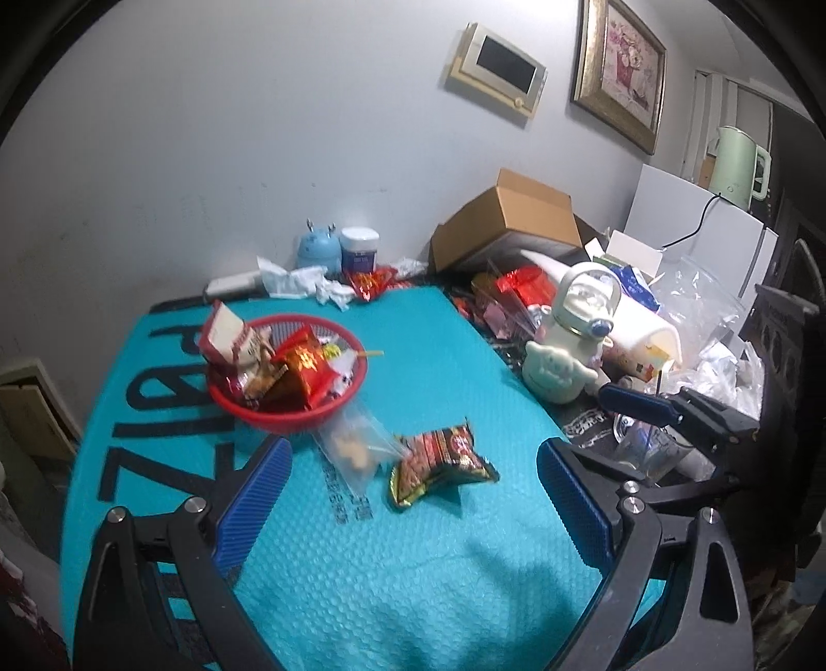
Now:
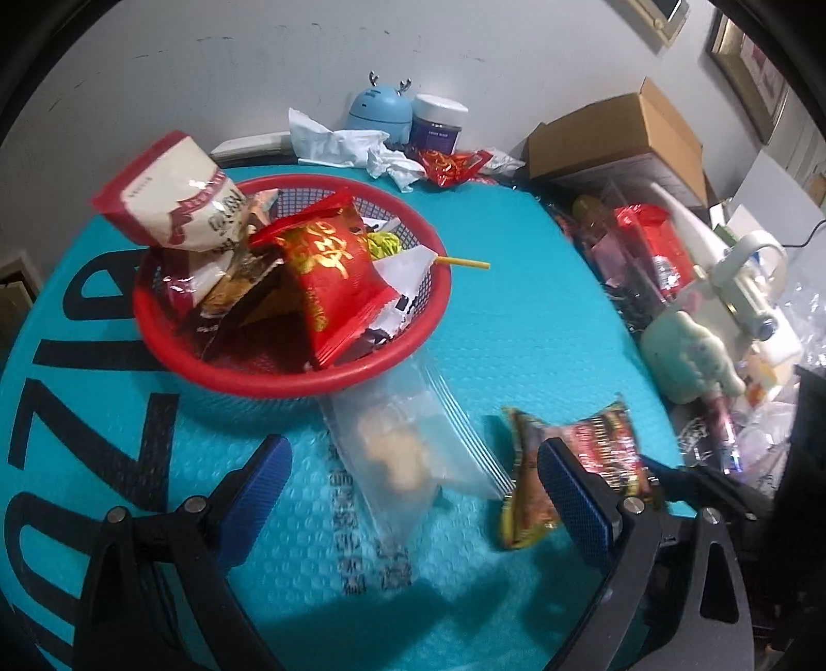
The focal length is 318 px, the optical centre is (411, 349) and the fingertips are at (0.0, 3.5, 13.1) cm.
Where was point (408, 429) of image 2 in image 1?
[359, 439]
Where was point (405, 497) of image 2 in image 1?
[362, 472]
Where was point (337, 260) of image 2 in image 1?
[311, 364]
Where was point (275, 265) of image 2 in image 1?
[285, 369]
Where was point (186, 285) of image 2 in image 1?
[237, 382]
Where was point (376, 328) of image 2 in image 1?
[333, 391]
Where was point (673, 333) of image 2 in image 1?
[534, 357]
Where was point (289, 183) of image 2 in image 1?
[274, 321]
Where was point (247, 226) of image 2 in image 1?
[262, 350]
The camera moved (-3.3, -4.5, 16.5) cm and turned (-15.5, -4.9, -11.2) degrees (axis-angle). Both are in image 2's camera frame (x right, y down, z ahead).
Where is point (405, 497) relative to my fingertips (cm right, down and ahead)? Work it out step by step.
Match in image 1: (362, 472)
Lens distortion: small
With the camera's turn undone = (362, 472) rotated by (15.5, 4.9, 11.2) degrees = (378, 372)
Disparity in y = 372 - 497 = -125 px
Pixels from centre = 372 - 349 = 23 px
Depth = (focal length * move down - pixels from centre * move ahead) / disparity = (318 * (-4.5) - 23 * 16.5) / (-125) = (-1431 - 379.5) / (-125) = -1810.5 / (-125) = 14.5 cm
Right of the camera ≈ -0.3 cm
Down from the camera ≈ 7.4 cm
Offset = (right, down, depth) - fingertips = (-0.3, 7.4, 14.5) - (0.0, 3.5, 13.1) = (-0.3, 3.9, 1.4) cm
Would closing now pinch that exact spot? no
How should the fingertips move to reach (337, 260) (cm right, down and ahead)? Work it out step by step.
Match in image 1: (311, 364)
Lens distortion: small
With the camera's turn undone = (311, 364) rotated by (15.5, 4.9, 11.2) degrees = (345, 260)
Disparity in x = 345 - 337 = 8 px, too small to triangulate
Depth ≈ 11.9 cm
Right of the camera ≈ -2.9 cm
Down from the camera ≈ -3.5 cm
Offset = (right, down, depth) - fingertips = (-2.9, -3.5, 11.9) - (0.0, 3.5, 13.1) = (-2.9, -7.0, -1.2) cm
Would closing now pinch that exact spot? no
